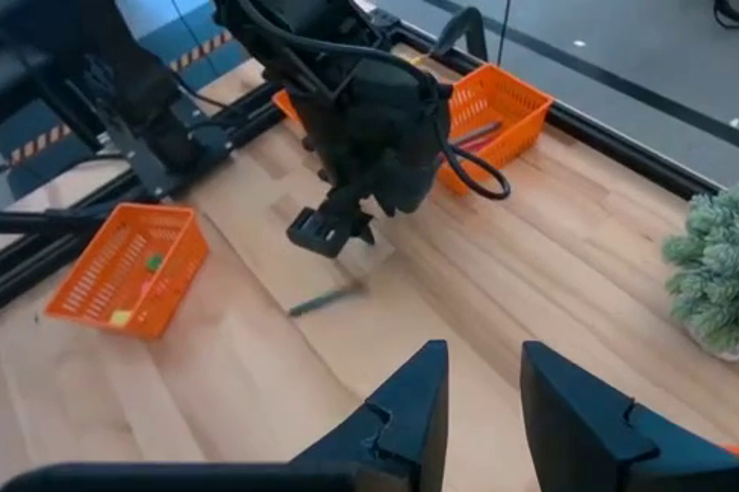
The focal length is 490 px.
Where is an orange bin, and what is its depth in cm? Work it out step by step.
Position in the image: (121, 289)
Endpoints: (90, 245), (181, 297)
Size in pixels = √((181 - 90)² + (297 - 245)²) = 105 px
Physical size ≈ 11.8 cm
Distance = focal length × physical size / size in pixels = 490 × 11.8 / 105 = 55.1 cm
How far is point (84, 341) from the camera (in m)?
0.547
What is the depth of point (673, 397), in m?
0.414
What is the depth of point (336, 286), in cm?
53.2
